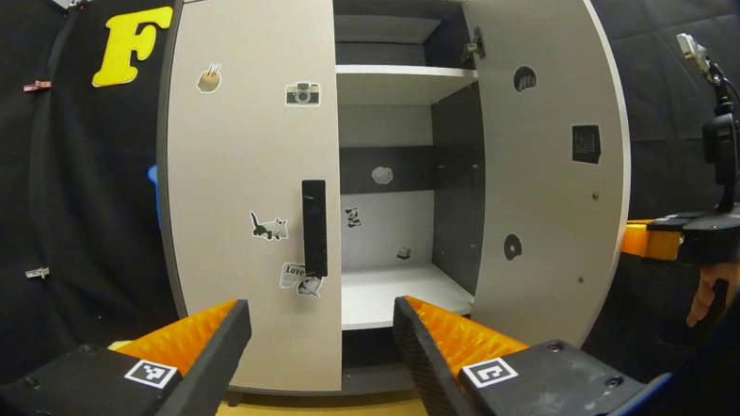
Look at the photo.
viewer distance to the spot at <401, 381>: 0.599 meters
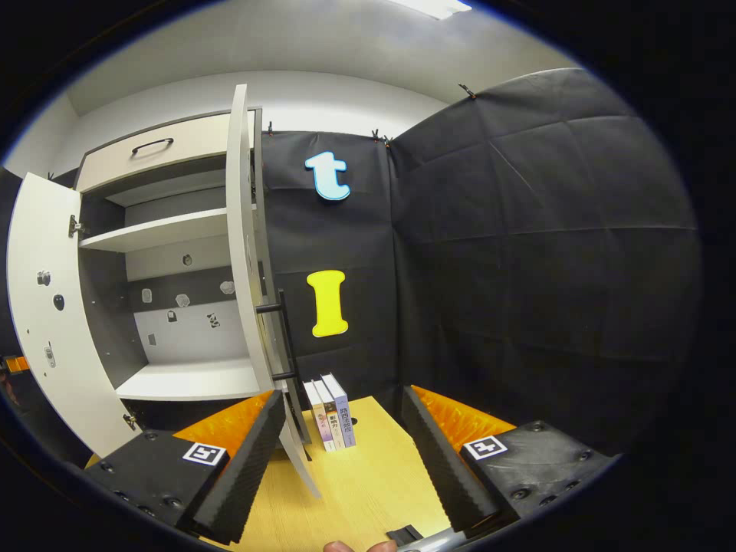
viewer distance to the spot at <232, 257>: 0.074 meters
